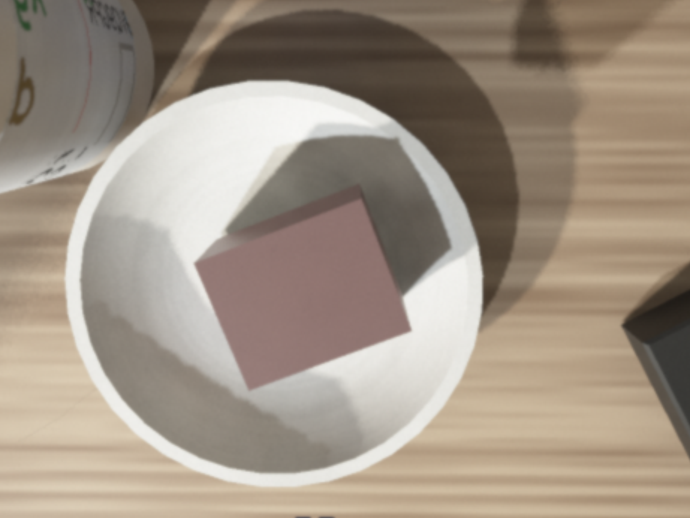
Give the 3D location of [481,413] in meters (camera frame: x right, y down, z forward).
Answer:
(0.033, 0.037, 0.188)

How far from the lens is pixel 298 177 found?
172 mm

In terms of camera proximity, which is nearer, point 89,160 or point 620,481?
point 89,160

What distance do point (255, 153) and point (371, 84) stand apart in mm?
30

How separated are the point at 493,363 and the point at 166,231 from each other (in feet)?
0.268

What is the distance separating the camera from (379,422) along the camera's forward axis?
6.82 inches

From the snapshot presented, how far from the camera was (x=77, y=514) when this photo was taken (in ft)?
0.636

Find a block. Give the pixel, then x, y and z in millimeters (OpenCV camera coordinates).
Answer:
(303, 288), at (-8, 6, 149)

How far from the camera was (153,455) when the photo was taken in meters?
0.190

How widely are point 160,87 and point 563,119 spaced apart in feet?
0.293

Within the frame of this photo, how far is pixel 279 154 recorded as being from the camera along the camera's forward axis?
0.170 metres

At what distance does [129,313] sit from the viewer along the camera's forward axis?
173 millimetres

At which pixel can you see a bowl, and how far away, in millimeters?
[228, 189], 173 millimeters

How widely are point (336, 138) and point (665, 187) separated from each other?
0.075m

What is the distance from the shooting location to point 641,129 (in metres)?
0.174

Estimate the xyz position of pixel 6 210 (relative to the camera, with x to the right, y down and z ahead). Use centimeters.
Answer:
(-7.8, -1.1, 17.8)

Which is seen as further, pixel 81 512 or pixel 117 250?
pixel 81 512

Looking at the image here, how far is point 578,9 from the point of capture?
0.554 ft
